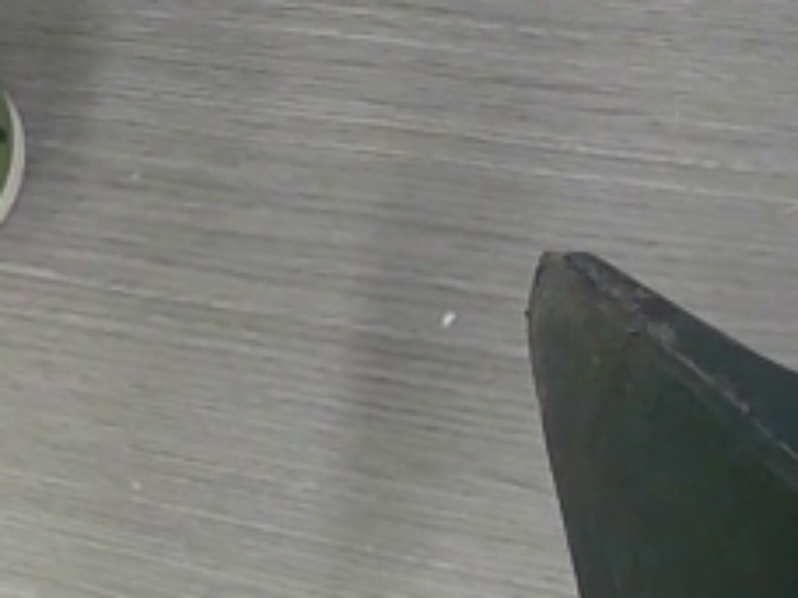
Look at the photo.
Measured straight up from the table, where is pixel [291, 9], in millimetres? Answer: 0 millimeters
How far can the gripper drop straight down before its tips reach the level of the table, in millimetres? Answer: 204 millimeters
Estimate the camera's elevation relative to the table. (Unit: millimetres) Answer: 346 millimeters
